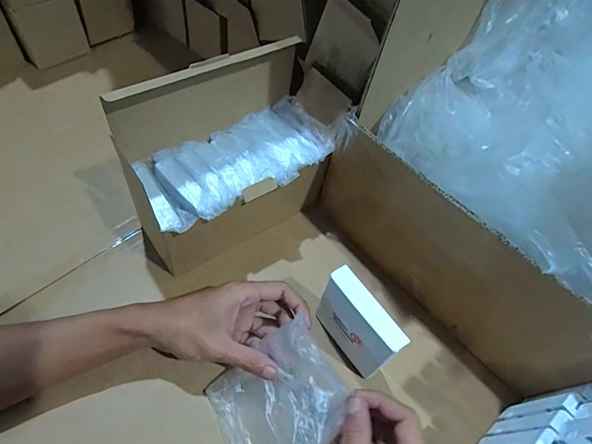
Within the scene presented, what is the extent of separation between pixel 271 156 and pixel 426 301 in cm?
23.3

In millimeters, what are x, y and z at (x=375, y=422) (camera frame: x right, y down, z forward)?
(69, 177, 335)

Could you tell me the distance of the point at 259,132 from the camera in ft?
1.378

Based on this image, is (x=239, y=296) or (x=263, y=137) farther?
(x=263, y=137)

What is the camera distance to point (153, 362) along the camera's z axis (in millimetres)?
353

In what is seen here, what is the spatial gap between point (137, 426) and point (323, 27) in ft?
1.518

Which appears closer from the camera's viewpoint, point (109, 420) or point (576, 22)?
point (109, 420)

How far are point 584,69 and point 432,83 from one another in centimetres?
15.6

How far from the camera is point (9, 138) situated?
48.9 cm

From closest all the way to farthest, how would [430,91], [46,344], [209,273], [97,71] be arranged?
[46,344]
[430,91]
[209,273]
[97,71]

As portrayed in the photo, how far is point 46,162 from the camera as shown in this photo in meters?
0.497

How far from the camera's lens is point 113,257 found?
0.413 metres

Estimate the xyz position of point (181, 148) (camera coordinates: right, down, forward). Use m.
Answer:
(-0.124, -0.079, 0.388)

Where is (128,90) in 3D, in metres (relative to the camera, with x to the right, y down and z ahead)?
(-0.142, -0.111, 0.302)

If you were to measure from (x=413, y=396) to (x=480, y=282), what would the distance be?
5.19 inches

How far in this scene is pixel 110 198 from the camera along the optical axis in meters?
0.456

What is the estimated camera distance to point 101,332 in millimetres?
309

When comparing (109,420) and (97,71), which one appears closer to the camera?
(109,420)

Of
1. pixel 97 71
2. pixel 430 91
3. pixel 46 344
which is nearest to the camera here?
pixel 46 344

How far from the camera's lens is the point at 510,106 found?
0.388 metres

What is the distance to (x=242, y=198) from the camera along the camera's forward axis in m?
0.371

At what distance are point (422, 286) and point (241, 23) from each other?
433 millimetres

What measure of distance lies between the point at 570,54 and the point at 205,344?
454 mm
